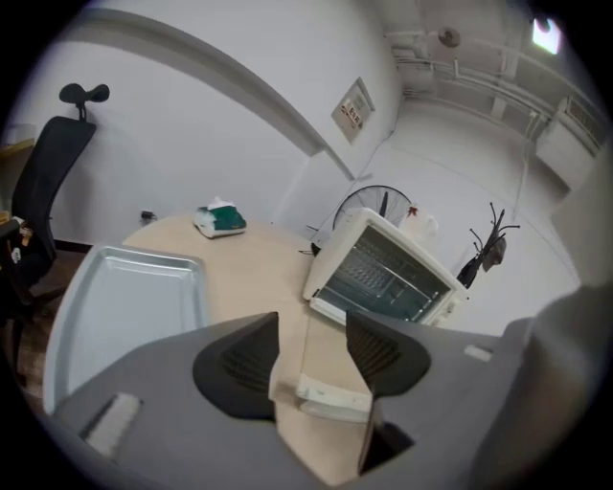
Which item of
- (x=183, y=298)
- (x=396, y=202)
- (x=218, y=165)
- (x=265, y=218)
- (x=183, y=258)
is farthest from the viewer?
(x=265, y=218)

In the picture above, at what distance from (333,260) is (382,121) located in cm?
199.4

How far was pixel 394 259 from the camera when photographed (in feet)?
1.020

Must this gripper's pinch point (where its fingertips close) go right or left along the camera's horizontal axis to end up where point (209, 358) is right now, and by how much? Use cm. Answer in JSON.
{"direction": "left", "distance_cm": 4.3}

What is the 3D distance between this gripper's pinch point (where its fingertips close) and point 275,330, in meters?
0.039

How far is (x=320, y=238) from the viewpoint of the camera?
5.897ft

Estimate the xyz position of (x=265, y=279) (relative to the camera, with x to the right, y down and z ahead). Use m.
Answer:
(-0.111, 0.090, 0.353)

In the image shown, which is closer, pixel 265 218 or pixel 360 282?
pixel 360 282

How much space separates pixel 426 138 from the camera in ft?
3.949

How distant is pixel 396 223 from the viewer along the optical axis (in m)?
1.119

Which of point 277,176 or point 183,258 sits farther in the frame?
point 277,176

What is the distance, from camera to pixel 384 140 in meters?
1.507

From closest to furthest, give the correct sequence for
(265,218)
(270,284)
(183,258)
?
(183,258)
(270,284)
(265,218)

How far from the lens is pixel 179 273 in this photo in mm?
209

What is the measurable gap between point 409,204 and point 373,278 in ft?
2.929

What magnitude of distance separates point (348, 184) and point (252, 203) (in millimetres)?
1166

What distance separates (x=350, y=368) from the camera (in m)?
0.232

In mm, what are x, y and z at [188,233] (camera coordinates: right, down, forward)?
(-320, -31, 316)

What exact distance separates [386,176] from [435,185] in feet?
1.819

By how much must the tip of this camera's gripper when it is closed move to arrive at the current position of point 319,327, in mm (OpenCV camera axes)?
(15, 137, 192)

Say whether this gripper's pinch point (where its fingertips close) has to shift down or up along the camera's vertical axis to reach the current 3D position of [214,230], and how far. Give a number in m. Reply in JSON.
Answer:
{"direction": "up", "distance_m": 0.092}

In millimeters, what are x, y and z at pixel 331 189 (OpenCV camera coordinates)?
(254, -625, 1576)

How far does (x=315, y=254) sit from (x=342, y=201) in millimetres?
1290

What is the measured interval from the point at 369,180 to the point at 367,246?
1614mm

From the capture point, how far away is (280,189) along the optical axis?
1.257 metres

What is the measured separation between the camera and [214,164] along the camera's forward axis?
78.7cm

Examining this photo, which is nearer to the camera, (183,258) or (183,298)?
(183,298)
